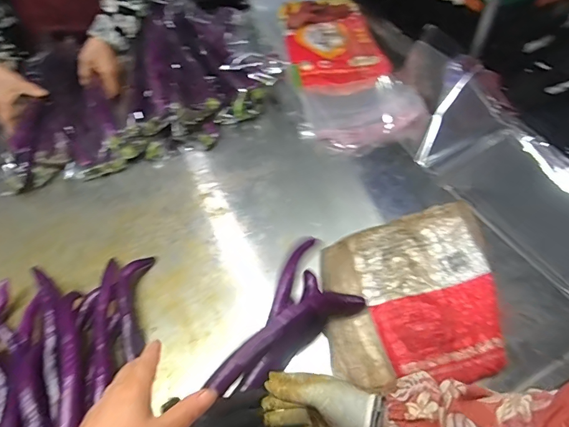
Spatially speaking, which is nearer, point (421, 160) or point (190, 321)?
point (190, 321)

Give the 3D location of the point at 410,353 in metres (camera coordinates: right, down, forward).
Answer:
(0.175, 0.194, 0.575)

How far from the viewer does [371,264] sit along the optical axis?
66.2cm

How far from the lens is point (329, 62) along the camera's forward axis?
92.5 centimetres

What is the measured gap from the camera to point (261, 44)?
1014 mm

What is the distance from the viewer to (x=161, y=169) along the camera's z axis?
83.0 cm

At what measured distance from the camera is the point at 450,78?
819mm

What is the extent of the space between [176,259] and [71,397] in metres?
0.256

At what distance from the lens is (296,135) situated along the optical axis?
845 mm

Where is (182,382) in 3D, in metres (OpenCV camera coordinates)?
(-0.142, 0.235, 0.578)

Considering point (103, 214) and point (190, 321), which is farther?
point (103, 214)

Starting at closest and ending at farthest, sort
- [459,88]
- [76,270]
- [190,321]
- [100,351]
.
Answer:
[100,351] < [190,321] < [76,270] < [459,88]

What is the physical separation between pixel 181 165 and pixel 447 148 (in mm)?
523

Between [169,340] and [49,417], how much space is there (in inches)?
6.83

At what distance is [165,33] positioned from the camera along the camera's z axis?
89.6 cm

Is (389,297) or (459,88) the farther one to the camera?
(459,88)

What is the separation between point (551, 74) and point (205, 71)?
771mm

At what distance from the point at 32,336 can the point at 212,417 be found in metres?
0.342

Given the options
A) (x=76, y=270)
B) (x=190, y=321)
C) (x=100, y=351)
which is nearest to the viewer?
(x=100, y=351)

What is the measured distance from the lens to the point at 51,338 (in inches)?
22.63

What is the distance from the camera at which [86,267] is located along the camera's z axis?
71.2cm

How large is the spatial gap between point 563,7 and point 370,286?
698mm

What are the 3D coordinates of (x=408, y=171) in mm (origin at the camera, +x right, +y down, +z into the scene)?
(235, -80, 774)
